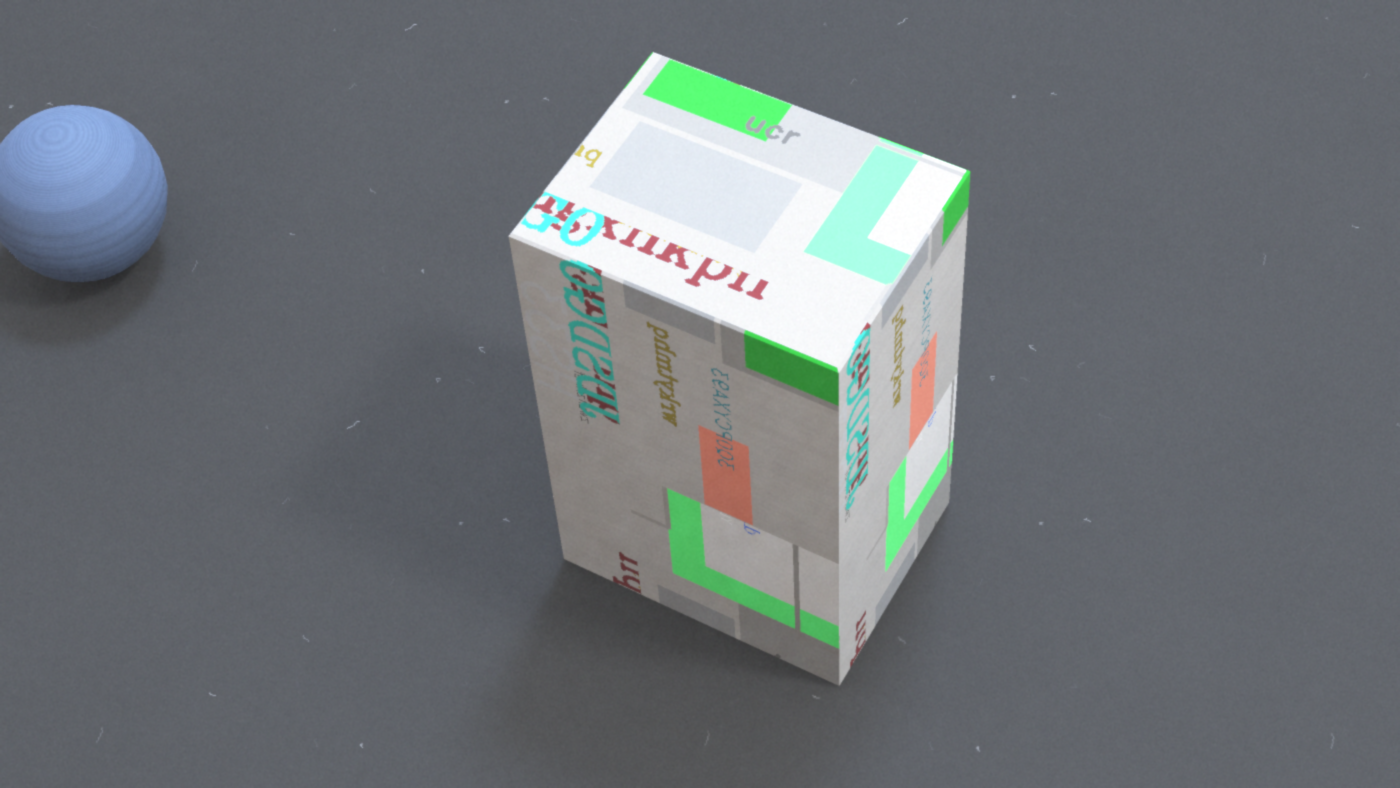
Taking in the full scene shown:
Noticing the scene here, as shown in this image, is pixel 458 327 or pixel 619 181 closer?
pixel 619 181

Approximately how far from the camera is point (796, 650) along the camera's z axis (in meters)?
0.68

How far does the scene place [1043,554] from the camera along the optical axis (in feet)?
2.32

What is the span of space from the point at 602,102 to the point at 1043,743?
0.927 ft

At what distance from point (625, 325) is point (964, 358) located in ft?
0.61

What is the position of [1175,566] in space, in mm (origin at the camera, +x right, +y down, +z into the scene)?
(139, 51, 704)

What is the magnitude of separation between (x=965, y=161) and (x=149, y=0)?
301 millimetres

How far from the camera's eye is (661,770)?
0.67m

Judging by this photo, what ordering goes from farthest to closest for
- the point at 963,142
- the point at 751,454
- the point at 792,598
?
the point at 963,142 > the point at 792,598 > the point at 751,454

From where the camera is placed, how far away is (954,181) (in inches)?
23.55

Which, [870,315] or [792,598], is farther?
[792,598]

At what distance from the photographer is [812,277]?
22.91 inches

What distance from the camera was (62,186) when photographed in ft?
2.44

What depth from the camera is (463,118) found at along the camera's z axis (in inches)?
32.45

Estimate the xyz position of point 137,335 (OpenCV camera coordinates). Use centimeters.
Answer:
(-18.1, -1.9, 77.4)

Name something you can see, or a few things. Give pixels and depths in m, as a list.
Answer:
- box (746, 358): 0.581 m

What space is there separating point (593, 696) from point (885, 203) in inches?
7.06

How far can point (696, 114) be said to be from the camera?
616 millimetres
